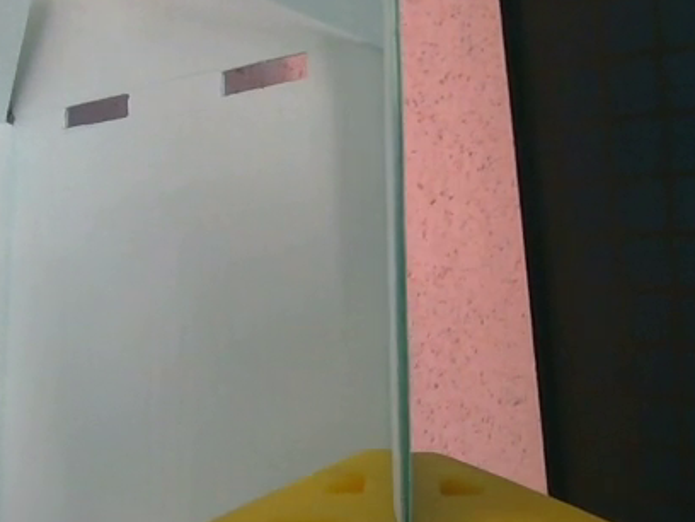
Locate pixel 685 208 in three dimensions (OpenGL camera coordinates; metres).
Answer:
(0.211, 0.032, -0.401)

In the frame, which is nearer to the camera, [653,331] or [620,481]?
[653,331]

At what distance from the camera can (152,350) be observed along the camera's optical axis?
0.14 metres

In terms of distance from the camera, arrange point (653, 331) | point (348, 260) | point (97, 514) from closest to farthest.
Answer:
point (348, 260)
point (97, 514)
point (653, 331)

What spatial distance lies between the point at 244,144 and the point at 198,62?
0.81 inches

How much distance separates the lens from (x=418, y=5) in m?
0.33

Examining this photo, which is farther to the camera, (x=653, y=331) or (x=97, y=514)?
(x=653, y=331)

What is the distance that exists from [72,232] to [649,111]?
36.2 cm

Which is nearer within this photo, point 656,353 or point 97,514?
point 97,514

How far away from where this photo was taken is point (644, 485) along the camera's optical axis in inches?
18.19

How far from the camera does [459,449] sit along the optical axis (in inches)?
14.54

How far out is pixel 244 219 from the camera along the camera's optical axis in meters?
0.13

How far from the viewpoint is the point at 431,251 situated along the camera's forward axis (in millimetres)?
346

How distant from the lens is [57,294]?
154mm

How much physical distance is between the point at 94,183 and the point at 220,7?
0.05 meters

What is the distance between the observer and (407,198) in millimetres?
328

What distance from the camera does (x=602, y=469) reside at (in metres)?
0.48

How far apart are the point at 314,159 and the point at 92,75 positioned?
6.1cm

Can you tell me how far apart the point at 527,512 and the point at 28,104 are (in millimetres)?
145

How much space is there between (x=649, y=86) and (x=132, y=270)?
1.181ft

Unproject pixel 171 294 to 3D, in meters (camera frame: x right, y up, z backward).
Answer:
(-0.036, -0.007, -0.139)

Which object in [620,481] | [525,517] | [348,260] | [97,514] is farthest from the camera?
[620,481]

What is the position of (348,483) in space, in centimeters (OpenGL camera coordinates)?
(0.0, -2.7, -8.2)
